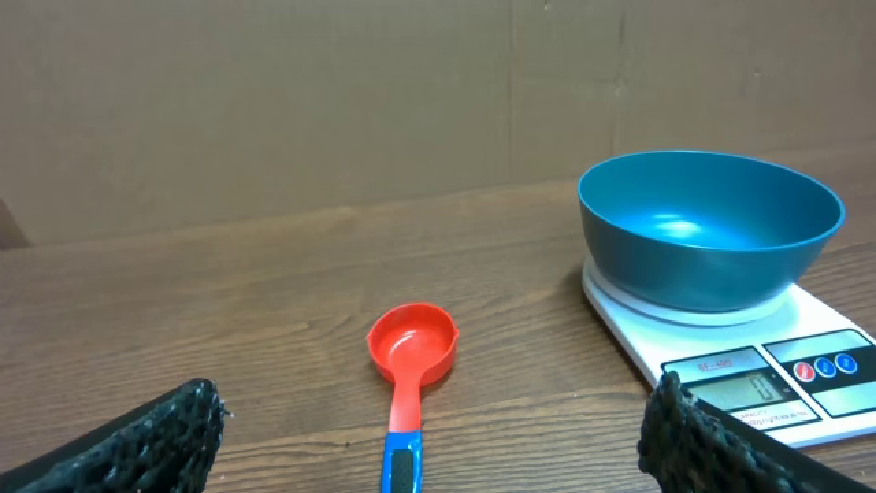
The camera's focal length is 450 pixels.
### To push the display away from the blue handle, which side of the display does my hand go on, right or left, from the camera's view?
left

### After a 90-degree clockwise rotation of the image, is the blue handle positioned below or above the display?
above

